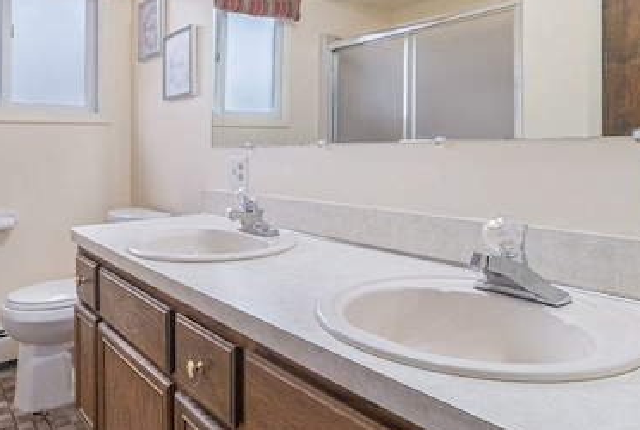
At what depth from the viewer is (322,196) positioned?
60.7 inches

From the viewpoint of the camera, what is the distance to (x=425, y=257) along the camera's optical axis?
4.08 ft

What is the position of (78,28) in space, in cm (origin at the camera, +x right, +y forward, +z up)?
(-129, 241, 100)

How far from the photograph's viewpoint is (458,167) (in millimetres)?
1207

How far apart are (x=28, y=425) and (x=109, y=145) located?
4.46 ft

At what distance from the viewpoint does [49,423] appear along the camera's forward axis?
74.6 inches

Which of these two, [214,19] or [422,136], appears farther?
[214,19]

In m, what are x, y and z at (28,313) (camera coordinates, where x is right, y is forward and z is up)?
(-1.13, 1.83, -0.39)

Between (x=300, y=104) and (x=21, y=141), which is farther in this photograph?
(x=21, y=141)

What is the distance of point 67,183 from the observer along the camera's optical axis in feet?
7.88

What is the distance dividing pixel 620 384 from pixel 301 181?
1.09m

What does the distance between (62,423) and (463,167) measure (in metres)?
1.76

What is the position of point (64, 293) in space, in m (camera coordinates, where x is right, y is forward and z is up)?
(-1.06, 1.97, -0.33)

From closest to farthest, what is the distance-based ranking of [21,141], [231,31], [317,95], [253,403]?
[253,403]
[317,95]
[231,31]
[21,141]

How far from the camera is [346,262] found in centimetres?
120

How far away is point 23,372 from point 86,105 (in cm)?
134

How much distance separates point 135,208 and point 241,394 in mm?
1802

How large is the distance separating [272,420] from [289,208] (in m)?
0.86

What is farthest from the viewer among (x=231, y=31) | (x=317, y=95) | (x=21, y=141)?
(x=21, y=141)

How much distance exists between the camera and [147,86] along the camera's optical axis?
242 centimetres

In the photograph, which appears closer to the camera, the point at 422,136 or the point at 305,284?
the point at 305,284

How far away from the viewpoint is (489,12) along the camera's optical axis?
43.0 inches

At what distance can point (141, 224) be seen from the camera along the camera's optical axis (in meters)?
1.66
